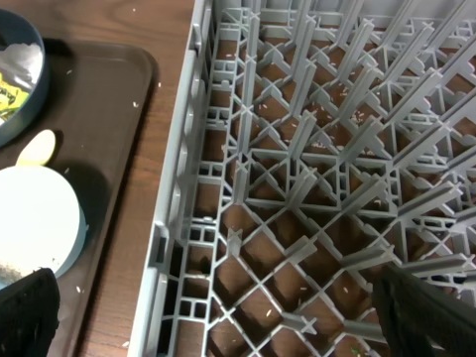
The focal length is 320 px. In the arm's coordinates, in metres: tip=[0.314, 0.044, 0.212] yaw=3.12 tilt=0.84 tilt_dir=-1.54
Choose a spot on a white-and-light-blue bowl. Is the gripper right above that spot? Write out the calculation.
White-and-light-blue bowl: pixel (22, 201)
Where the gripper would land: (223, 310)
Offset right in the picture ≈ -0.200 m
Offset up in the picture ≈ 0.098 m
Picture right, in the arm's axes = (cos(yaw), sin(yaw)) = (cos(3.12), sin(3.12)) = (-1.000, 0.022)
Picture up, in the arm's axes = (-sin(yaw), cos(yaw)) = (-0.022, -1.000)
Move = offset right · picture right + offset up · picture up = -0.200 · (-1.000, 0.022) + 0.098 · (-0.022, -1.000) = (0.198, -0.102) m
New position = tip + move = (0.314, 0.044) + (0.198, -0.102) = (0.512, -0.058) m
Distance to move = √(0.198² + (-0.102)²) = 0.223 m
Lined up (within 0.02 m)? 0.223 ≥ 0.02, so no
